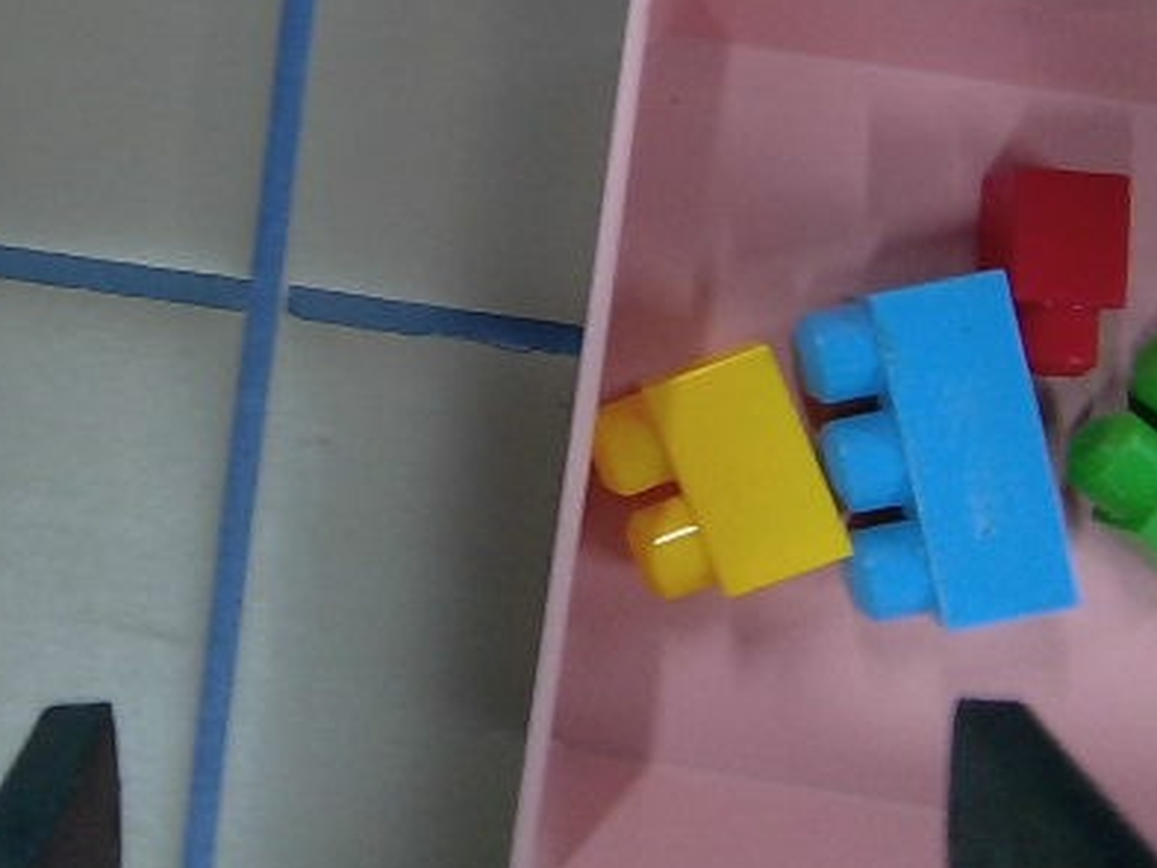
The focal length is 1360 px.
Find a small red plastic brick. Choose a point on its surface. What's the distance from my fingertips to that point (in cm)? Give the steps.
Where the fingertips would meet: pixel (543, 721), depth ≈ 16.0 cm
Small red plastic brick: pixel (1055, 225), depth ≈ 37.7 cm
Forward = object depth - fingertip depth = 37.7 - 16.0 = 21.7 cm
Right of the fingertips ≈ 15.8 cm
Down from the fingertips ≈ -5.9 cm
Straight-line distance = √(forward² + right² + down²) = √(21.7² + 15.8² + (-5.9)²) = 27.5 cm
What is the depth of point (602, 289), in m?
0.33
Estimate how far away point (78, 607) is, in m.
0.42
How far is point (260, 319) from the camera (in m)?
0.42
